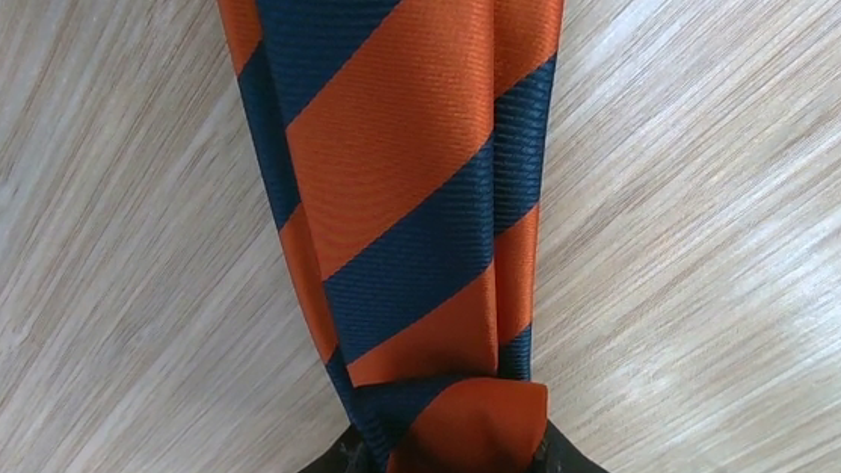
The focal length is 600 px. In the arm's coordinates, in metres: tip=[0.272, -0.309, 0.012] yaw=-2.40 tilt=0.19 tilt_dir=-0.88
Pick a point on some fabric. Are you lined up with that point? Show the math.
Fabric: at (394, 77)
Where the gripper would land: (454, 399)
Gap right in the image ≈ -0.009 m
Gap up in the image ≈ 0.081 m
Image right, in the arm's axes = (cos(yaw), sin(yaw)) = (cos(-2.40), sin(-2.40)) = (-0.737, -0.675)
Image up, in the arm's axes = (-sin(yaw), cos(yaw)) = (0.675, -0.737)
Move = gap right · image right + gap up · image up = -0.009 · (-0.737, -0.675) + 0.081 · (0.675, -0.737) = (0.061, -0.054) m
Goal = tip + move = (0.272, -0.309) + (0.061, -0.054) = (0.333, -0.363) m
Length of the move = √(0.061² + (-0.054)²) = 0.081 m
Lined up (within 0.02 m)? 0.081 ≥ 0.02, so no
